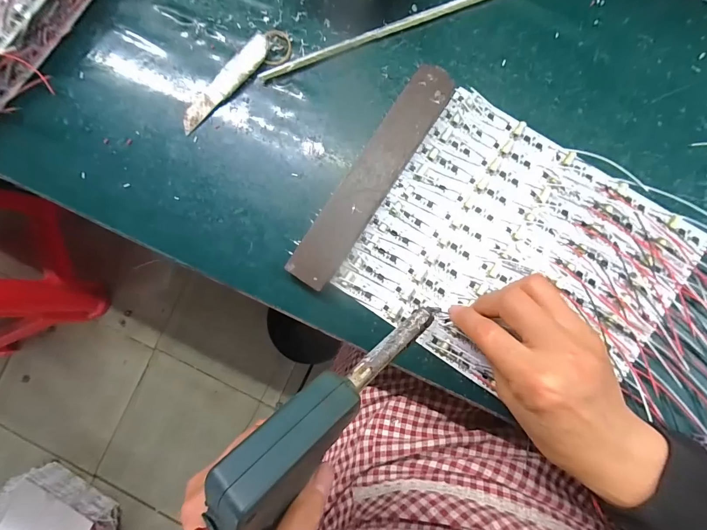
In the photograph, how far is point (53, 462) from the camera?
102.0 cm

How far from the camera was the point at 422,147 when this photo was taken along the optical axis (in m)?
0.286

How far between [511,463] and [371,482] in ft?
0.418

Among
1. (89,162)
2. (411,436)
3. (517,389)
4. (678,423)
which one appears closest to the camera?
(517,389)

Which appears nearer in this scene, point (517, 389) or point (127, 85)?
point (517, 389)

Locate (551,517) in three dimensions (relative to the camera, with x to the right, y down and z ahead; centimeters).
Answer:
(16.4, 20.9, 28.4)

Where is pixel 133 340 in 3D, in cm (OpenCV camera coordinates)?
(-65.2, 22.5, 102.0)

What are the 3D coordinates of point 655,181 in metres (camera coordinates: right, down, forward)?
(0.244, -0.068, 0.278)

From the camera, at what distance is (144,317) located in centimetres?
100.6

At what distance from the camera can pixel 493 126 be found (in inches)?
11.19

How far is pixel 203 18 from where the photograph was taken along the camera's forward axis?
1.001 feet

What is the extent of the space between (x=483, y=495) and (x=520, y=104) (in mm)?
333

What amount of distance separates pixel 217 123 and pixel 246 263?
0.124 metres

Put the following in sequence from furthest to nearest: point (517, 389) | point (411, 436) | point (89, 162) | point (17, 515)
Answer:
point (17, 515) > point (411, 436) > point (89, 162) > point (517, 389)

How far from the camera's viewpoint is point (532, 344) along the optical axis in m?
0.203

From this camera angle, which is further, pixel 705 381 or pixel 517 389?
pixel 705 381

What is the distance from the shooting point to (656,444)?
0.201 meters

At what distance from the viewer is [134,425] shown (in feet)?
3.396

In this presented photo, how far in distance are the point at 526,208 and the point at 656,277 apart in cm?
10.7

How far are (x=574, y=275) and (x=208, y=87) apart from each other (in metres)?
0.340

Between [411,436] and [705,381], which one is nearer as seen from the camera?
[705,381]

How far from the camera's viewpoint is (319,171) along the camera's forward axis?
28.7 centimetres

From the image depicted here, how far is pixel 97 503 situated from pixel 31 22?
1.182 metres
